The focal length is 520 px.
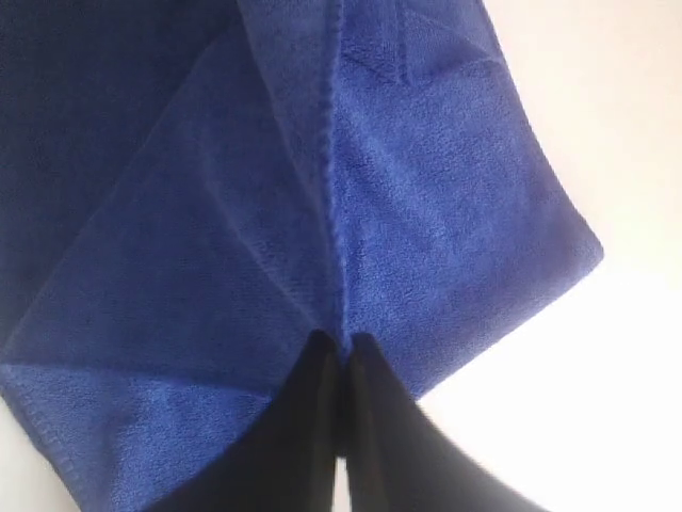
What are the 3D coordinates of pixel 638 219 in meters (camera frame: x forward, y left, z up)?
(0.328, -0.185, 0.010)

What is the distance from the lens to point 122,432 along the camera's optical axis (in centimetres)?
23.7

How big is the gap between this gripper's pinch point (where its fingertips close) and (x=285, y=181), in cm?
12.9

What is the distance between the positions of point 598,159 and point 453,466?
29.2 cm

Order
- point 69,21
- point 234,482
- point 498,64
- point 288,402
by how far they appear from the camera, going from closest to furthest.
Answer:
point 234,482, point 288,402, point 69,21, point 498,64

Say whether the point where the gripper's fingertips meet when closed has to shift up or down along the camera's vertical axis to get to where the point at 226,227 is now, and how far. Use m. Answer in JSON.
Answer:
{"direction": "up", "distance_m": 0.035}

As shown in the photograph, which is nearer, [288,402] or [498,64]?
[288,402]

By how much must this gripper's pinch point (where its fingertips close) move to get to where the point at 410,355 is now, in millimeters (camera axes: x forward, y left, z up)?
(150, -37, -30)

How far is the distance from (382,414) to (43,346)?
0.197 metres

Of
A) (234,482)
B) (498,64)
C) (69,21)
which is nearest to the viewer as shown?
(234,482)

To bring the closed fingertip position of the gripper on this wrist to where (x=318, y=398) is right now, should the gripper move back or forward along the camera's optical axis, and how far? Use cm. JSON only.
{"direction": "back", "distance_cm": 3.2}

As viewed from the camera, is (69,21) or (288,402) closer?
(288,402)

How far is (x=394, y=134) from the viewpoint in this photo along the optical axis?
10.30 inches

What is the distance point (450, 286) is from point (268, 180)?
0.113 metres

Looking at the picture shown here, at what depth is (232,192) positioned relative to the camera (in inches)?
9.27

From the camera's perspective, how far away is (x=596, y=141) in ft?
1.029

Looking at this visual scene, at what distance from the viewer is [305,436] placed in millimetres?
75

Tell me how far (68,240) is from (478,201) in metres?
0.198

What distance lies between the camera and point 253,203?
0.236m

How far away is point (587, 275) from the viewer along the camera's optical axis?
31.8cm

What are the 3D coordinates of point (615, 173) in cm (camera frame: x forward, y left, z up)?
(32.0, -16.6, 3.7)

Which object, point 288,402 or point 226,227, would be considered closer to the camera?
point 288,402

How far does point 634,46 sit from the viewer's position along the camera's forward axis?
318 millimetres

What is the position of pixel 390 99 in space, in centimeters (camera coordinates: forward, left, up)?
(25.9, -2.5, 6.6)

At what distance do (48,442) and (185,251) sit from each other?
101mm

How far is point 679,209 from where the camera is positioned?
0.338m

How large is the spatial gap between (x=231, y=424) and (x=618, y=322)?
0.239 m
